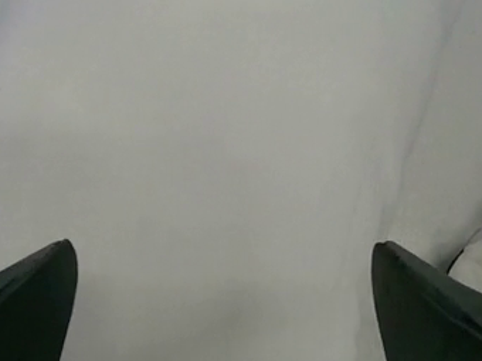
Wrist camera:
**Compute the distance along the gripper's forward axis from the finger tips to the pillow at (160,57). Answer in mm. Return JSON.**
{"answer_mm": 100}

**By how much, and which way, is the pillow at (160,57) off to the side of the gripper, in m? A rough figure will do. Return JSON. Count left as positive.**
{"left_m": 0.03}

